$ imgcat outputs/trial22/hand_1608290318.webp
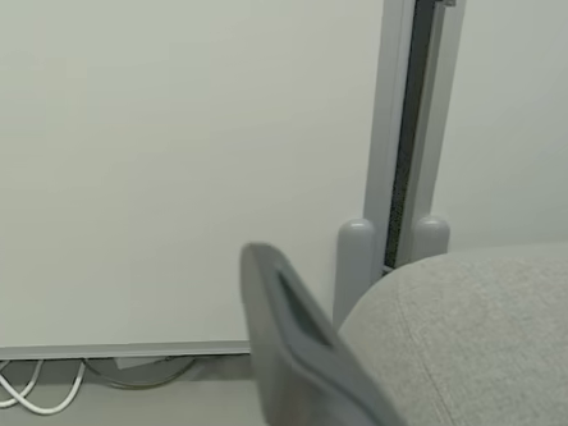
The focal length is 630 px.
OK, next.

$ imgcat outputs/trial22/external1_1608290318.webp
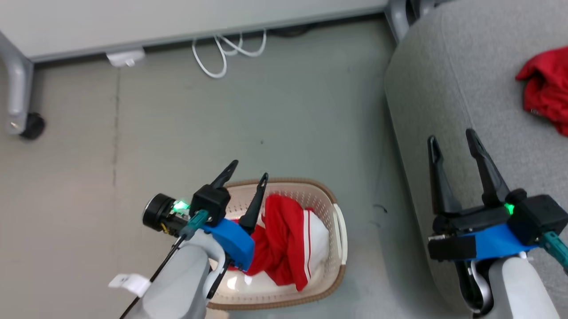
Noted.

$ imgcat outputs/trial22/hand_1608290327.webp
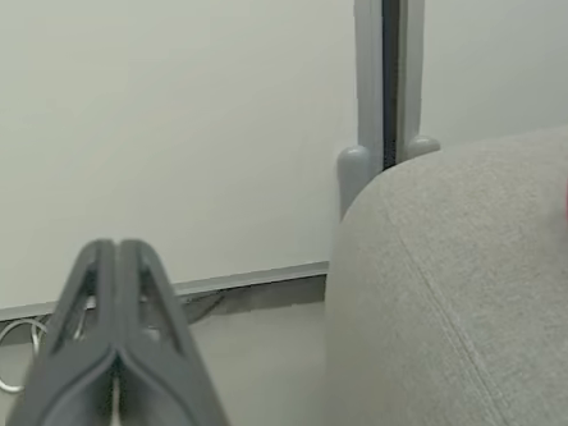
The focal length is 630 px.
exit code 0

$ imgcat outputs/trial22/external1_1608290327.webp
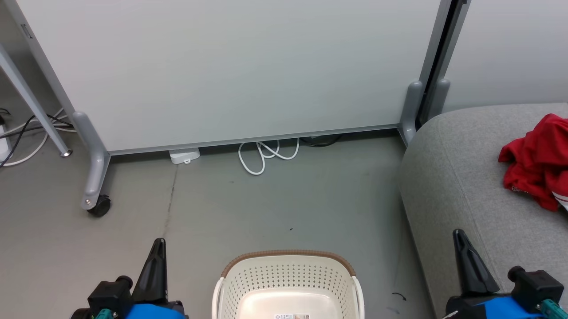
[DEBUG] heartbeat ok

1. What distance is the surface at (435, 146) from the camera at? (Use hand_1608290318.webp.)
0.725 m
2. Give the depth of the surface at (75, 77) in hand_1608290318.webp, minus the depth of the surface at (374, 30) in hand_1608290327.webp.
-0.139 m
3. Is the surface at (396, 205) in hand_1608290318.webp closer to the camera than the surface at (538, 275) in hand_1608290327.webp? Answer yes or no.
no
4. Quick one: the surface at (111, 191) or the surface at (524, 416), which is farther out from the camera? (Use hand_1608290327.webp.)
the surface at (111, 191)
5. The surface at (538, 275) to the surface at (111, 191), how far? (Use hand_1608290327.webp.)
0.545 m
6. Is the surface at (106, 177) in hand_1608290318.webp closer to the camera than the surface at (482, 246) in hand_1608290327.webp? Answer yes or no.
no
